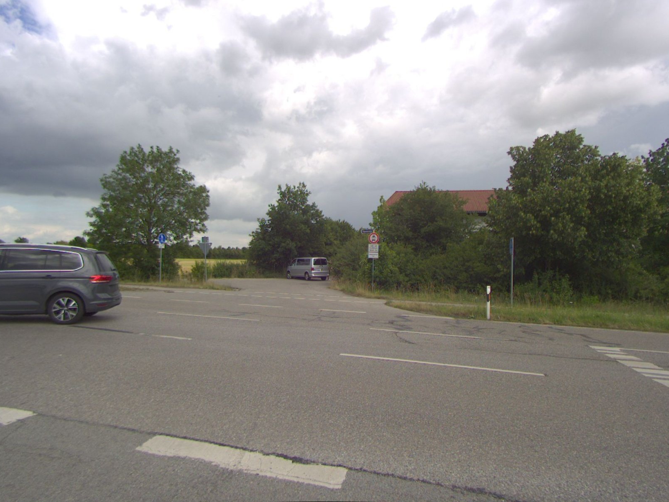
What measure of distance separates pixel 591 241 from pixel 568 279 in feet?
10.4

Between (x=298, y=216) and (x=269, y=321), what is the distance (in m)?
29.8

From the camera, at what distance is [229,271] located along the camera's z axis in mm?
39039

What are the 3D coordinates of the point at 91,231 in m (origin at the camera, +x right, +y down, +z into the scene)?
(-16.20, -1.24, 27.25)

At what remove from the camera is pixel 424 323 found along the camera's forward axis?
10457mm

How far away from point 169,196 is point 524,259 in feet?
68.3

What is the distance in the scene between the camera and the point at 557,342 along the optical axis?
851 centimetres

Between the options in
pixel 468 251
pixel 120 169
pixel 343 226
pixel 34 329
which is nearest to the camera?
pixel 34 329

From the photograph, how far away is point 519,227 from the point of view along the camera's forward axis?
68.1 feet

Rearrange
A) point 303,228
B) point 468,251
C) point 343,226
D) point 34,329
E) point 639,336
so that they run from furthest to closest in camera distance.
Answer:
point 343,226 > point 303,228 > point 468,251 > point 639,336 > point 34,329

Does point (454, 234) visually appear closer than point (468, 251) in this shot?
No

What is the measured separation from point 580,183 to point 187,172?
73.6 feet

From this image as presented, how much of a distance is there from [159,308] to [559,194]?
1703 centimetres

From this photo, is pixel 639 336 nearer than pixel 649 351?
No

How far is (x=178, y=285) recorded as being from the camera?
21255 mm

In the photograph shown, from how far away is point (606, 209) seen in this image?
19832 millimetres

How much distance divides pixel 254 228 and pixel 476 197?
22.9m

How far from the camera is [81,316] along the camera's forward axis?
8.75 meters

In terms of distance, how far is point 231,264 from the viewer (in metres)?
39.7

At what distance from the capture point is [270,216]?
40.7 meters

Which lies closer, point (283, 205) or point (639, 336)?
point (639, 336)

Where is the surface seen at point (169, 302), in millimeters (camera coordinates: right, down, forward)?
(-5319, 1605, 13218)

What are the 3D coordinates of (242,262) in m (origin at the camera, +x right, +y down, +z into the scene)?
(-9.34, 1.10, 41.73)
